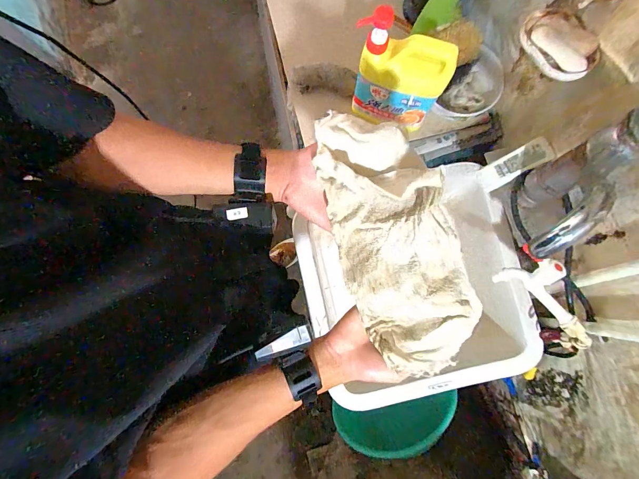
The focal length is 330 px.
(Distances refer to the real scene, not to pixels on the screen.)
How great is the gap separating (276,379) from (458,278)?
0.236 metres

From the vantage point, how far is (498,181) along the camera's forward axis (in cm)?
57.2

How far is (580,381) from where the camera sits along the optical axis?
2.199 ft

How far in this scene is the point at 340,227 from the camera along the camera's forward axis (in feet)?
1.194

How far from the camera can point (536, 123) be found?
0.593m

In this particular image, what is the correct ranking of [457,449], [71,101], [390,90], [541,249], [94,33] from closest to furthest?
[71,101] → [541,249] → [390,90] → [457,449] → [94,33]

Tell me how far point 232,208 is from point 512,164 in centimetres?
47.8

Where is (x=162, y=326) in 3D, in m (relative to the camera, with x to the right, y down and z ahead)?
(-0.177, 0.099, 0.376)

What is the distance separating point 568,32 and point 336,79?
382 mm

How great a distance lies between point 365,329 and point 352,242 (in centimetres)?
11.0

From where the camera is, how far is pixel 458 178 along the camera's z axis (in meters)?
0.733

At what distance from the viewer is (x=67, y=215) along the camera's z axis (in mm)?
323

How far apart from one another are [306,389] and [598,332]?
49.6 cm

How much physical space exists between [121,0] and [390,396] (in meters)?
2.161

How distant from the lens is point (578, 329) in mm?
530

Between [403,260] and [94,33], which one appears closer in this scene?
[403,260]

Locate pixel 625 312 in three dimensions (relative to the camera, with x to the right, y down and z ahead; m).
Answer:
(0.472, 0.113, 0.512)

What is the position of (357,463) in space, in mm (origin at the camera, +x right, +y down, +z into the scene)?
(116, 682, 1009)

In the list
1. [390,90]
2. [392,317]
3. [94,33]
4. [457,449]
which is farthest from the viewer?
[94,33]

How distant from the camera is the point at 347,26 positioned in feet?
2.319

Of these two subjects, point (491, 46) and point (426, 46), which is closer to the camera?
point (426, 46)

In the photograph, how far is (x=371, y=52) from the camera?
509 mm

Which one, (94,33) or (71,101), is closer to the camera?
(71,101)
